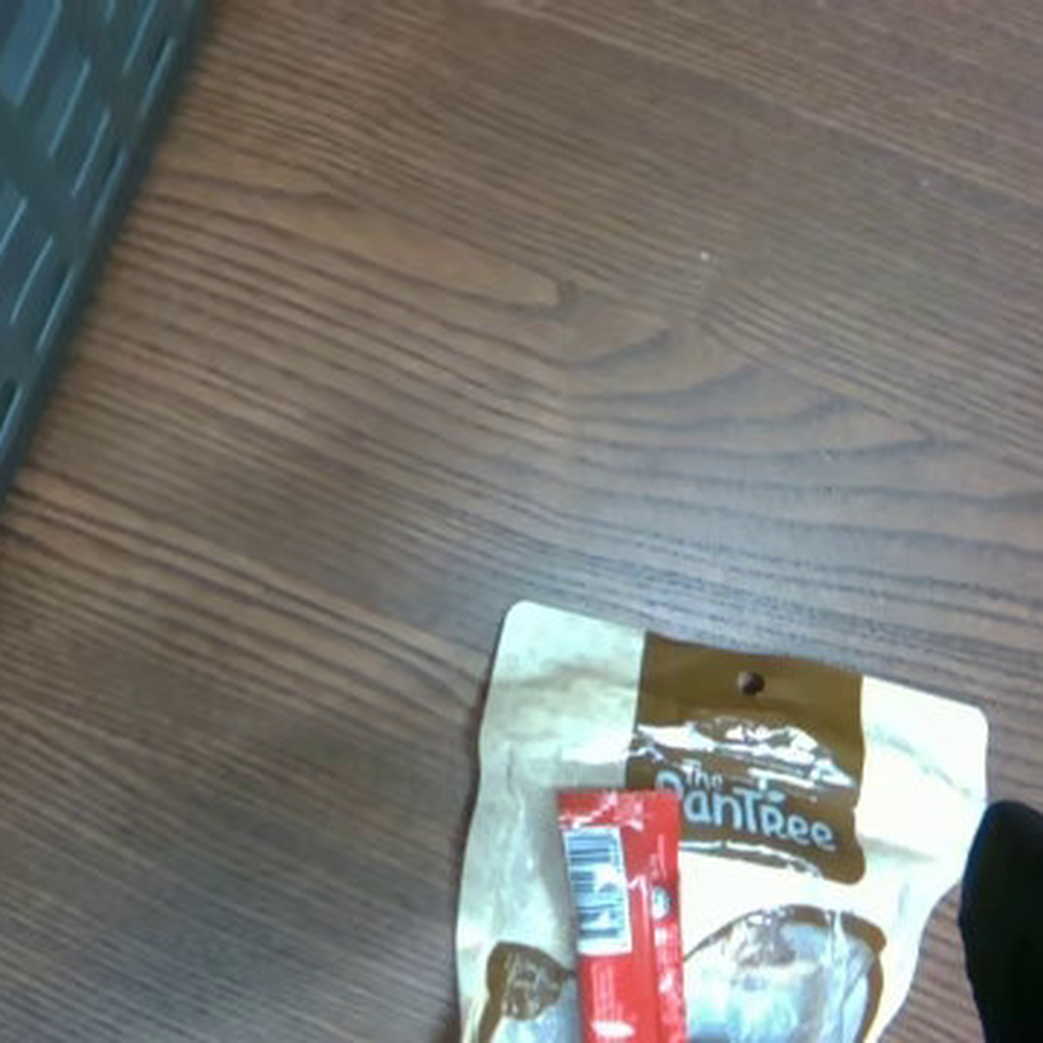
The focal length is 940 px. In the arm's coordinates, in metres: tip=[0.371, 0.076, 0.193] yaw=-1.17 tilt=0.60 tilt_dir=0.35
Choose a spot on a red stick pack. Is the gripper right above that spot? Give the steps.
Red stick pack: at (624, 824)
Spot straight below the gripper: (421, 727)
Gap right in the picture ≈ 0.056 m
Gap up in the picture ≈ -0.024 m
Picture right, in the arm's axes = (cos(yaw), sin(yaw)) = (cos(-1.17), sin(-1.17)) = (0.390, -0.921)
Picture up, in the arm's axes = (-sin(yaw), cos(yaw)) = (0.921, 0.390)
Move = gap right × picture right + gap up × picture up = 0.056 × (0.390, -0.921) + (-0.024) × (0.921, 0.390) = (0.000, -0.061) m
New position = tip + move = (0.371, 0.076) + (0.000, -0.061) = (0.371, 0.015) m
Length of the move = √(0.000² + (-0.061)²) = 0.061 m
Lined up (within 0.02 m)? 0.061 ≥ 0.02, so no
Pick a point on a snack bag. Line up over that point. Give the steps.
Snack bag: at (815, 763)
Spot straight below the gripper: (421, 727)
Gap right in the picture ≈ 0.117 m
Gap up in the picture ≈ -0.009 m
Picture right, in the arm's axes = (cos(yaw), sin(yaw)) = (cos(-1.17), sin(-1.17)) = (0.390, -0.921)
Picture up, in the arm's axes = (-sin(yaw), cos(yaw)) = (0.921, 0.390)
Move = gap right × picture right + gap up × picture up = 0.117 × (0.390, -0.921) + (-0.009) × (0.921, 0.390) = (0.037, -0.111) m
New position = tip + move = (0.371, 0.076) + (0.037, -0.111) = (0.408, -0.035) m
Length of the move = √(0.037² + (-0.111)²) = 0.117 m
Lined up to begin with (within 0.02 m)? 0.117 ≥ 0.02, so no
